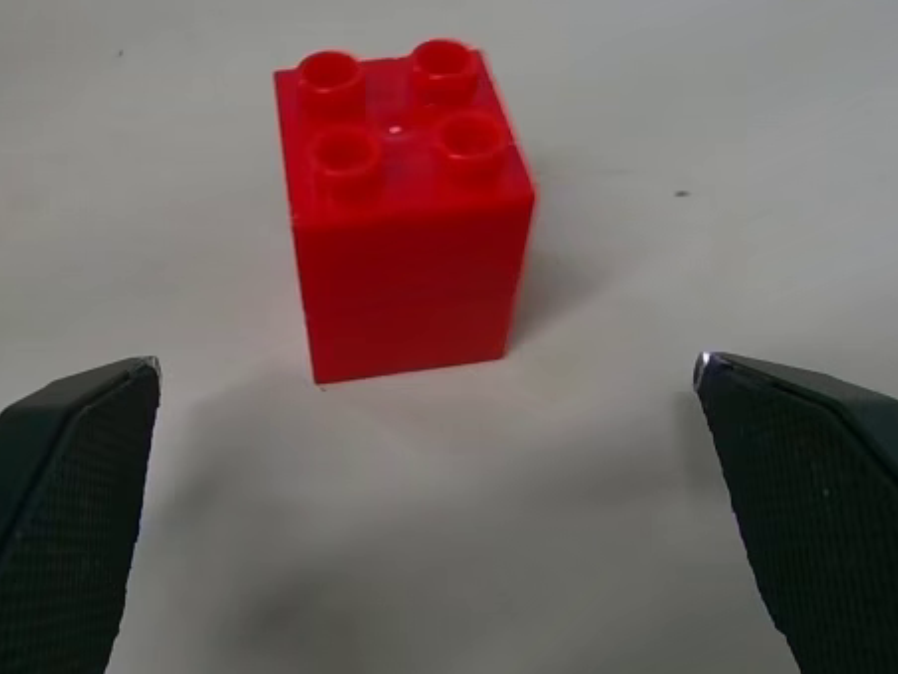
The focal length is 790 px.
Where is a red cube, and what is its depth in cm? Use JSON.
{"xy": [406, 207], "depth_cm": 9.7}
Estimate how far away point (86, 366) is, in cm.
12.0
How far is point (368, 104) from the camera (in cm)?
10.8
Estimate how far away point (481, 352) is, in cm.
12.0
